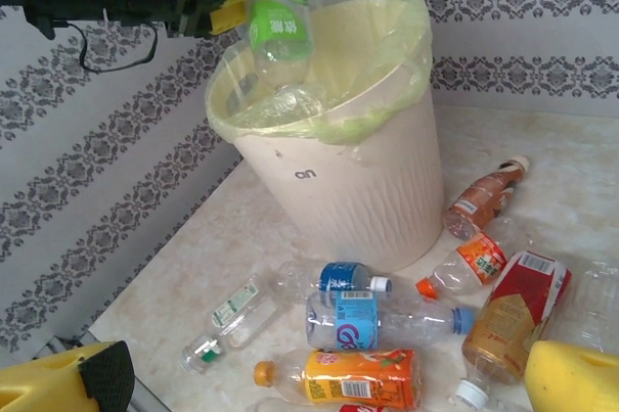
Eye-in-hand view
As the camera sees it, getting the held bottle at (277, 32) to the bin at (357, 186) takes a move of 0.08 metres to the right, 0.15 metres down and 0.05 metres forward.
The side of the image the orange-labelled bottle at (378, 377) must move toward to reach the held bottle at (277, 32) is the left.
Considering only the image's vertical axis, the way the bin at (357, 186) lies from the orange-labelled bottle at (378, 377) is up.
